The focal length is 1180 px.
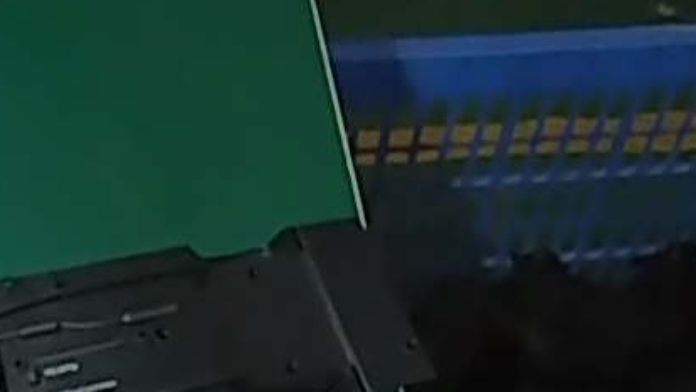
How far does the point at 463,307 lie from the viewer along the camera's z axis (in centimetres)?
114.9

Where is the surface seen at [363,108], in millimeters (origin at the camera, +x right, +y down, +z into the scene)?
(14, -81, 1100)

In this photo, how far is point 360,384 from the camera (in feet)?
1.225

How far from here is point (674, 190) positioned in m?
1.188

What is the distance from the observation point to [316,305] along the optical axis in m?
0.382

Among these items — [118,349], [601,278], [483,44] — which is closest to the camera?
[118,349]

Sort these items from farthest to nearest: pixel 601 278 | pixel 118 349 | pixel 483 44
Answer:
pixel 601 278
pixel 483 44
pixel 118 349

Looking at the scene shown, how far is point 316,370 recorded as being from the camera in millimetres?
374

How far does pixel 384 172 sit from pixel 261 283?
73.6 centimetres

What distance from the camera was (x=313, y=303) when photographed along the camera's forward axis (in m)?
0.382

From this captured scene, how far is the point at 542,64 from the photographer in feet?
3.399

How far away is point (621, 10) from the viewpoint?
6.319ft

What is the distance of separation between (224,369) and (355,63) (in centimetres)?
67.2

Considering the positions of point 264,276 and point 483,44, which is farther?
point 483,44

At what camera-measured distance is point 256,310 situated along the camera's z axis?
386 mm

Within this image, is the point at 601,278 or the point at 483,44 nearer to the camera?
the point at 483,44

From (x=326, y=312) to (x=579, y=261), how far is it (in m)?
0.918

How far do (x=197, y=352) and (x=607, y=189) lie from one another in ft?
2.826

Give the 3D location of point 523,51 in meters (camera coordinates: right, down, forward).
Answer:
(0.145, -0.120, 0.995)

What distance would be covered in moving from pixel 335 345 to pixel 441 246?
0.838m

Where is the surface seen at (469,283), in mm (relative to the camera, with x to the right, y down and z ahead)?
(122, 88, 1193)

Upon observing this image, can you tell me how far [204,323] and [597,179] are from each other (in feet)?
2.746
